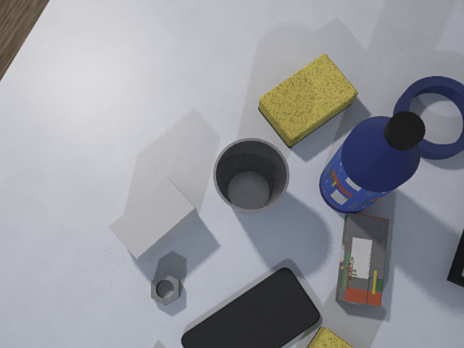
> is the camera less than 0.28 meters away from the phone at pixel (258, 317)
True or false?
false
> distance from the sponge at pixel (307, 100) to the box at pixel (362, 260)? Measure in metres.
0.199
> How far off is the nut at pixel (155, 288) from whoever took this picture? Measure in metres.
0.591
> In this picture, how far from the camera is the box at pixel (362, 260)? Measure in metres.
0.593
